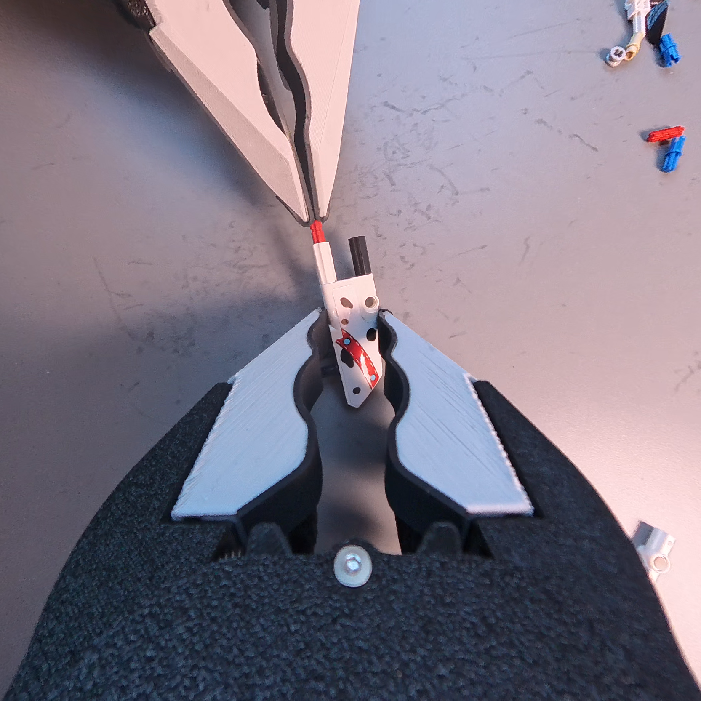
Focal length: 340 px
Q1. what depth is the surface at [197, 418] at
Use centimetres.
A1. 8.4

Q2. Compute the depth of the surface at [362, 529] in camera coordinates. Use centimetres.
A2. 14.5

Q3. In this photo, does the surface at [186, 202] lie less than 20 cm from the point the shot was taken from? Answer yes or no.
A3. yes

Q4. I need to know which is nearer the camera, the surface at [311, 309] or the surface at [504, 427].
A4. surface at [504, 427]

